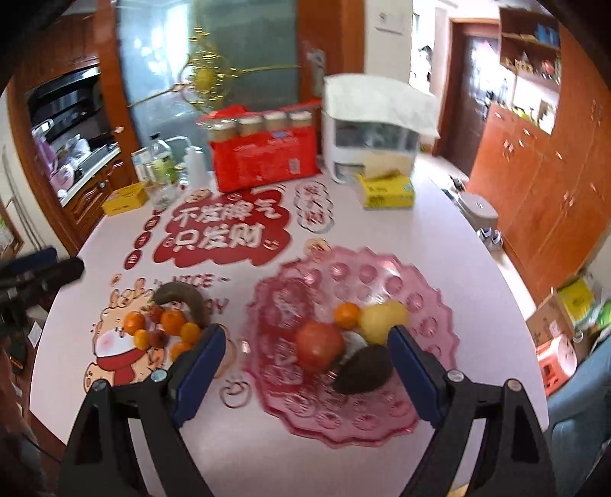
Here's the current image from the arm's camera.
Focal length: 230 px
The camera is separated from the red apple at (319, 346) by 0.259 m.
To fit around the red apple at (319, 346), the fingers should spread 0.060 m.
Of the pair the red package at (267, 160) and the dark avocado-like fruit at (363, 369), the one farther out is the red package.
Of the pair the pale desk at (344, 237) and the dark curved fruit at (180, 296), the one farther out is the pale desk.
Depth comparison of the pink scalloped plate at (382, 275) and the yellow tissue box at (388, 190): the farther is the yellow tissue box.
